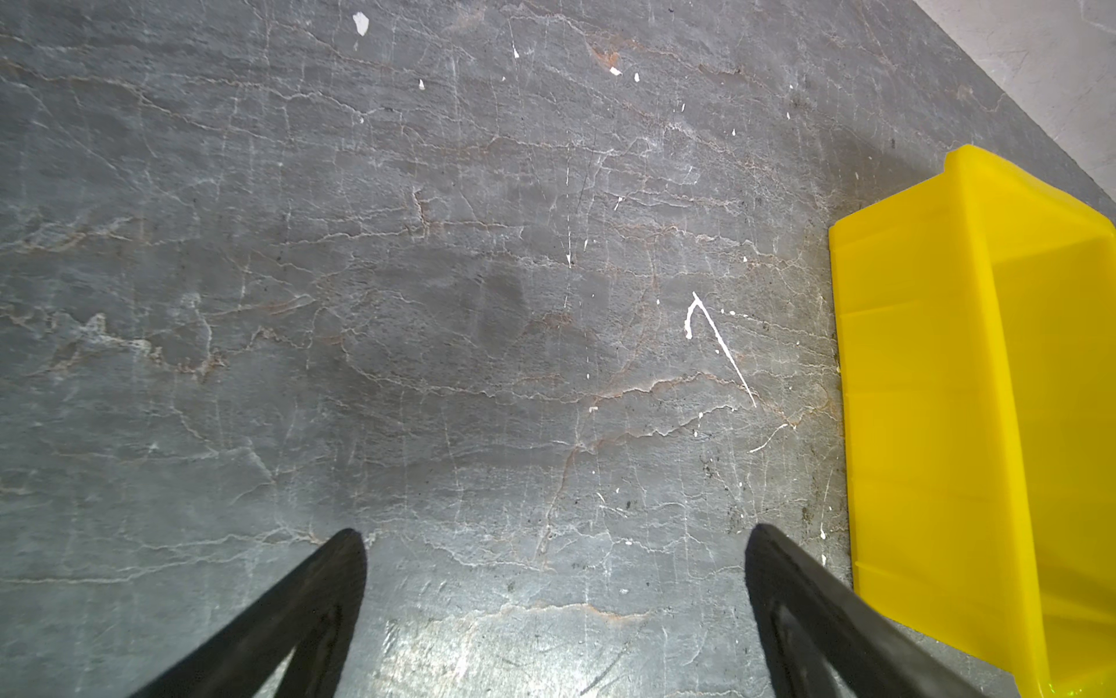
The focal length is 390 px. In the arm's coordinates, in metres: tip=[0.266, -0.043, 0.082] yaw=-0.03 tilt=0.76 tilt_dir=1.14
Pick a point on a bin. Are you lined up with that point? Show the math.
Bin: at (974, 267)
Where the gripper would land if lowered vertically: (490, 510)
Offset right in the image ≈ 0.212 m
Offset up in the image ≈ 0.099 m
Image right, in the arm's axes = (cos(yaw), sin(yaw)) = (cos(-0.03), sin(-0.03)) = (1.000, -0.030)
Image up, in the arm's axes = (-sin(yaw), cos(yaw)) = (0.030, 1.000)
Move = offset right × image right + offset up × image up = 0.212 × (1.000, -0.030) + 0.099 × (0.030, 1.000) = (0.215, 0.093) m
New position = tip + move = (0.266, -0.043) + (0.215, 0.093) = (0.481, 0.050) m
Distance to move = √(0.215² + 0.093²) = 0.234 m
Lined up (within 0.02 m)? 0.234 ≥ 0.02, so no
